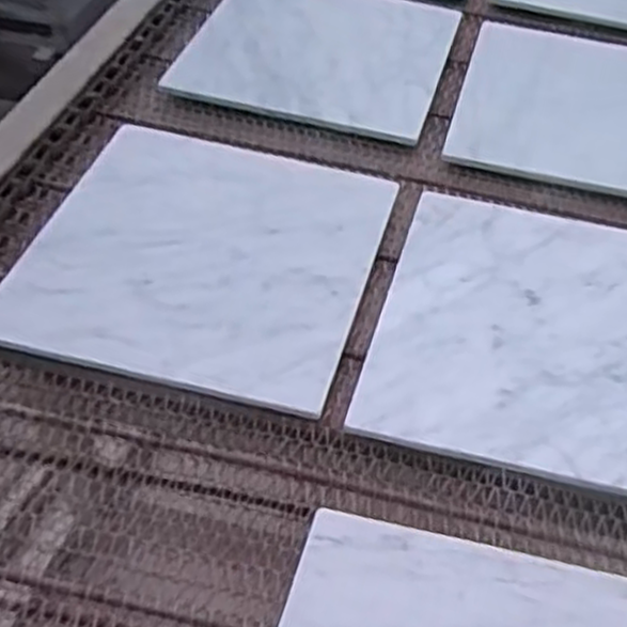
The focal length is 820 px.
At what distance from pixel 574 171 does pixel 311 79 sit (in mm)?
324

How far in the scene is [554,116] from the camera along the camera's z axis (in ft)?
3.026

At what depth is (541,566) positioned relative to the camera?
570mm

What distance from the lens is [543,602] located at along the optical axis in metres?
0.550

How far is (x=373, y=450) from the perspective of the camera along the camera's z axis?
2.148 feet

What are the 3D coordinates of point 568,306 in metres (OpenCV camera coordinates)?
(0.234, -0.007, 0.732)

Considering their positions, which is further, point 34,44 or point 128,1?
point 34,44

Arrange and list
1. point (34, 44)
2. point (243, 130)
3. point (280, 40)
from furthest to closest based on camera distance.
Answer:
point (34, 44) > point (280, 40) > point (243, 130)

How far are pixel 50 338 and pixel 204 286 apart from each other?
13.5cm

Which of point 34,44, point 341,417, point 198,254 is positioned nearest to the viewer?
point 341,417

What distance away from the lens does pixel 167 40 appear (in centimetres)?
102.6

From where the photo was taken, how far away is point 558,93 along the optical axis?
0.957 m

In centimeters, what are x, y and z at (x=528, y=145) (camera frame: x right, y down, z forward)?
(23.8, -18.6, 88.9)

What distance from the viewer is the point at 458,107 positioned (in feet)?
3.093

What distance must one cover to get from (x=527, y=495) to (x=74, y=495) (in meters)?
0.342

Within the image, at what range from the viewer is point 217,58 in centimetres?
99.6

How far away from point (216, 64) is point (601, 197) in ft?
1.550

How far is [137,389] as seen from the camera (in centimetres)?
69.1

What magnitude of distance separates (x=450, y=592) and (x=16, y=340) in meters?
0.401

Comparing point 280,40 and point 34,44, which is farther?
point 34,44

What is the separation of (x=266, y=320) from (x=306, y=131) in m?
0.278

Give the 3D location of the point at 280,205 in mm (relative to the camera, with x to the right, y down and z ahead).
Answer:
(-31, -106, 819)

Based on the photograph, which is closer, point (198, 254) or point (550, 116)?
point (198, 254)
